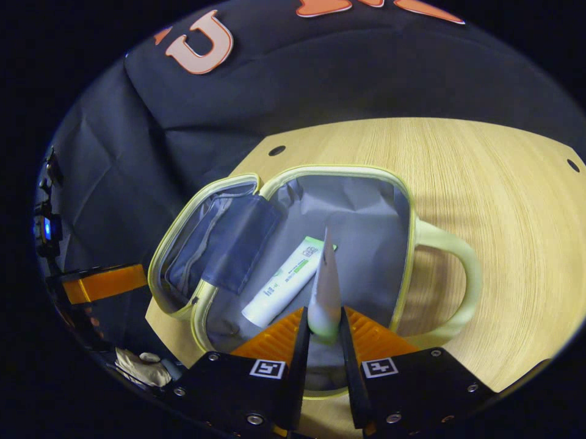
Quick one: point <235, 222> nearer the lens than point <202, 344>?

no

Kindly provide the distance between the open suitcase seen at <348, 202> and point <235, 230>. Measure in m.

roughly 0.172m

The open suitcase seen at <348, 202> is less than 0.45m from camera, true?

yes

is the camera less than 0.2m away from point <235, 230>

no

I need to know: is point <464, 115> nearer the camera than point <233, 117> is?

yes

What's the depth of point <268, 133> in this frame? Measure in m.

roughly 0.599m

